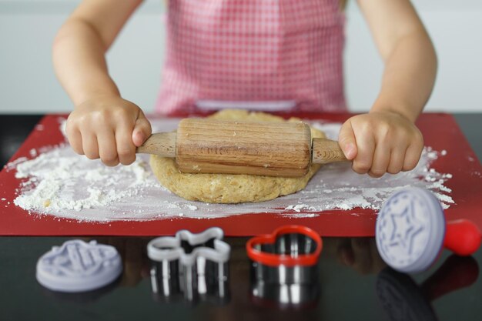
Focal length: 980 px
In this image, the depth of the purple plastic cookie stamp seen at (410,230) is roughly 30.9 inches.
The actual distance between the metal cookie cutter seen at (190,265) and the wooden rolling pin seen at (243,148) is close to 7.2 inches.
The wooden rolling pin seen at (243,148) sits 36.5 inches from the camera.
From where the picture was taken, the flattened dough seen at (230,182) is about 37.2 inches away.
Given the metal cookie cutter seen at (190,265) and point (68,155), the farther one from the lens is point (68,155).
